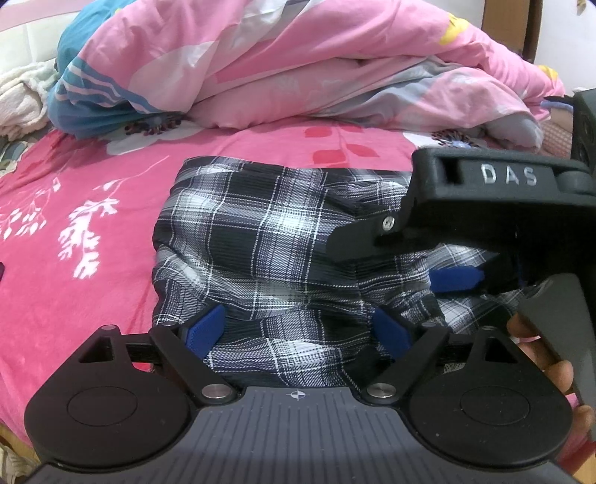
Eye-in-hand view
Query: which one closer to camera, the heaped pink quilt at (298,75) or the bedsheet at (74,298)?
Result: The heaped pink quilt at (298,75) and the bedsheet at (74,298) differ in depth, and the closer of them is the bedsheet.
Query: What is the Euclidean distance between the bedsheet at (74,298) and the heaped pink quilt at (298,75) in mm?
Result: The bedsheet at (74,298) and the heaped pink quilt at (298,75) are 414 millimeters apart.
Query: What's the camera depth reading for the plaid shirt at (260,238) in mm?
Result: In camera coordinates, the plaid shirt at (260,238) has a depth of 169 millimeters.
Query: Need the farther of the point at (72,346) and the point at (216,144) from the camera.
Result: For the point at (72,346) versus the point at (216,144), the deeper object is the point at (216,144).
